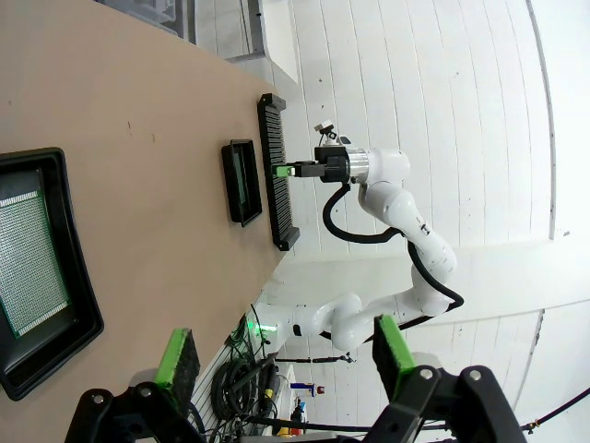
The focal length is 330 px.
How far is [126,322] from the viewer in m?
0.370

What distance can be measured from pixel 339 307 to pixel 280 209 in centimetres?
41.2

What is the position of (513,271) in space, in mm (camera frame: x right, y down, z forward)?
(1504, 314, 1914)

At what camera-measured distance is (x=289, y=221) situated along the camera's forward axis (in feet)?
3.743

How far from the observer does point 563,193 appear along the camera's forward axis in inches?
67.87

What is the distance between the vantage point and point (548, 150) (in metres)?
1.698

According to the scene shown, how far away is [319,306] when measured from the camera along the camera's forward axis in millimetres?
1185

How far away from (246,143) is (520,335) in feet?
7.966

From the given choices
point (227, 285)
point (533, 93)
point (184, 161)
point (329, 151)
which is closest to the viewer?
point (184, 161)

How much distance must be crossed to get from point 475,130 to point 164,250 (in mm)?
1969

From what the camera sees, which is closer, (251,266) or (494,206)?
(251,266)

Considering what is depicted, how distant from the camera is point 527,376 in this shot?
205.8 cm

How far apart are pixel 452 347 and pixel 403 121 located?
1631 mm

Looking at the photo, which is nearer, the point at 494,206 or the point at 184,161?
the point at 184,161

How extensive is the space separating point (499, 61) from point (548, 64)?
1.323 feet

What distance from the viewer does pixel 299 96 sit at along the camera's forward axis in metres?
2.017

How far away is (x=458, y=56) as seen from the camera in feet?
5.619

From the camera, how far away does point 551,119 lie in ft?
5.382

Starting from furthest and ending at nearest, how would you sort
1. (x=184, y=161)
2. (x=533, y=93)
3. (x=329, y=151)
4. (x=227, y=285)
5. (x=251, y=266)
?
(x=533, y=93) → (x=251, y=266) → (x=329, y=151) → (x=227, y=285) → (x=184, y=161)

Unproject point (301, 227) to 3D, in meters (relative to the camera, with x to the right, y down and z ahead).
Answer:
(0.060, 0.013, 2.222)

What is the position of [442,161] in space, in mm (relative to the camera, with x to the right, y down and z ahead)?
(917, -396, 1892)

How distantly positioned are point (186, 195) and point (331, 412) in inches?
100.85
